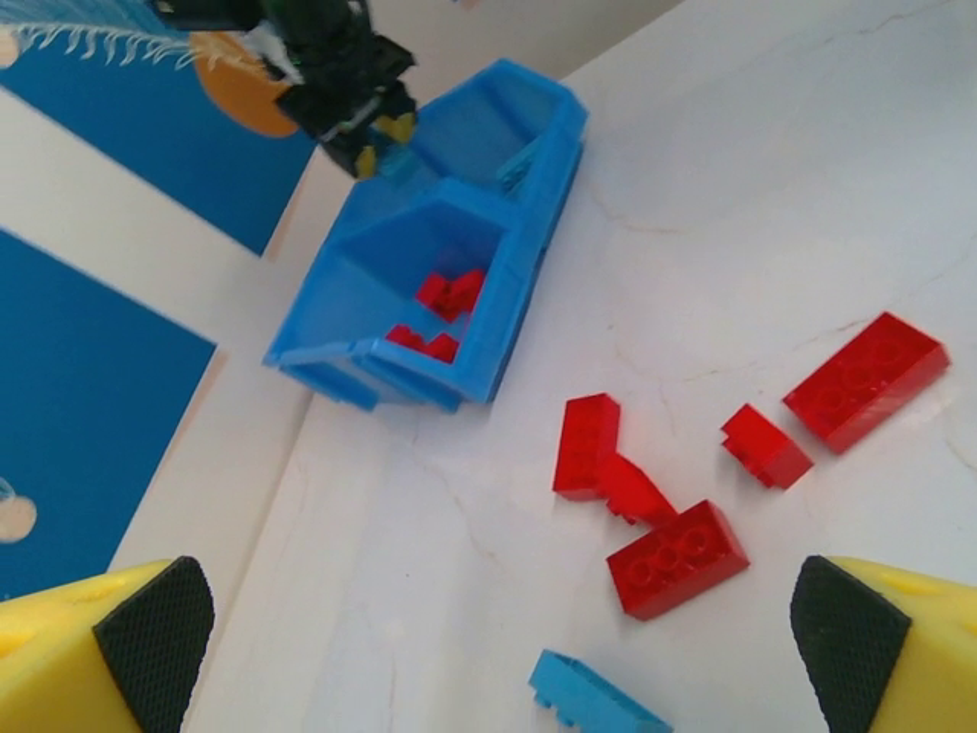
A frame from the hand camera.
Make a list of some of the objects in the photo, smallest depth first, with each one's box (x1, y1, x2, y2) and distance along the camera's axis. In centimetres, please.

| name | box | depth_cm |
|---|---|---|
| red toy brick | [783, 313, 950, 454] | 27.1 |
| blue toy brick | [530, 651, 673, 733] | 28.4 |
| red toy brick | [722, 405, 812, 489] | 28.6 |
| red toy brick | [608, 501, 750, 620] | 29.1 |
| red toy brick | [597, 454, 678, 527] | 32.0 |
| red toy brick | [553, 394, 620, 501] | 37.2 |
| red toy brick | [423, 333, 459, 363] | 52.3 |
| red toy brick | [415, 270, 485, 322] | 56.9 |
| red toy brick | [386, 324, 424, 351] | 58.2 |
| blue toy brick | [496, 140, 537, 197] | 59.4 |
| blue plastic bin | [264, 61, 586, 411] | 68.2 |

